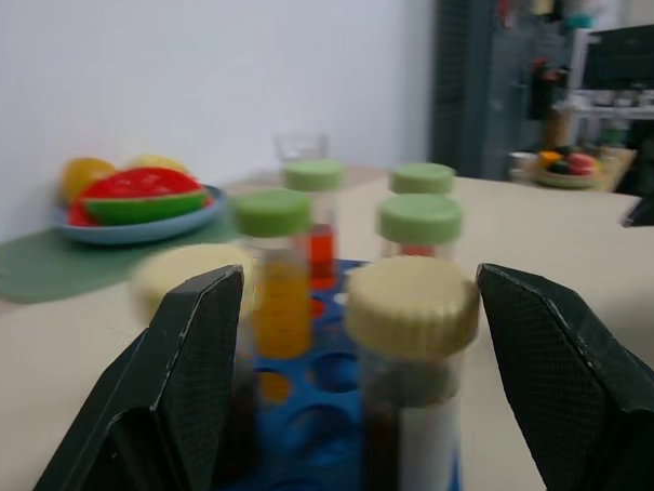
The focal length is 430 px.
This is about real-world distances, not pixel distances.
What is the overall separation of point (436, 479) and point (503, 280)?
6.6cm

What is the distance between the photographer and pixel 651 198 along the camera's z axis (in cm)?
21.7

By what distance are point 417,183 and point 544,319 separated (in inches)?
6.16

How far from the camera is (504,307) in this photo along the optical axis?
9.2 cm

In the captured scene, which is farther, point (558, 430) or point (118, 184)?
point (118, 184)

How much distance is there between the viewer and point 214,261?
0.394ft

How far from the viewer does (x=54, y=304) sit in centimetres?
34.4

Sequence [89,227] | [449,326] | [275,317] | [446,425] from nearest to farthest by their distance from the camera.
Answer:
1. [449,326]
2. [446,425]
3. [275,317]
4. [89,227]

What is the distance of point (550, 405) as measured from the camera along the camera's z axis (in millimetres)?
71

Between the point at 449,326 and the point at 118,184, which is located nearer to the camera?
the point at 449,326

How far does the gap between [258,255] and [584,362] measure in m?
0.13

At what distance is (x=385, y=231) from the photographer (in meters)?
0.17

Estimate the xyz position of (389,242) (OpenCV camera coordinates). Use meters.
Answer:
(0.025, -0.001, 0.169)

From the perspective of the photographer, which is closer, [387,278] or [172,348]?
[172,348]

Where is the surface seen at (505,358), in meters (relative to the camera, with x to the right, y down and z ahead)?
(0.039, 0.025, 0.093)

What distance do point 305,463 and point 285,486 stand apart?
1.1cm

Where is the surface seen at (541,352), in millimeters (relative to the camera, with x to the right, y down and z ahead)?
(37, 19, 74)

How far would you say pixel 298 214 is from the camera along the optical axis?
0.567ft

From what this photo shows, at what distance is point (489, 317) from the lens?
0.10m

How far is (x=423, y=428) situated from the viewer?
0.359 feet

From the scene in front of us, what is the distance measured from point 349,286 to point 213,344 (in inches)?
1.64

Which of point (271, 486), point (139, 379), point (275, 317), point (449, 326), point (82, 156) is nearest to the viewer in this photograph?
point (139, 379)

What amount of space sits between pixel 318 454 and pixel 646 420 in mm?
116
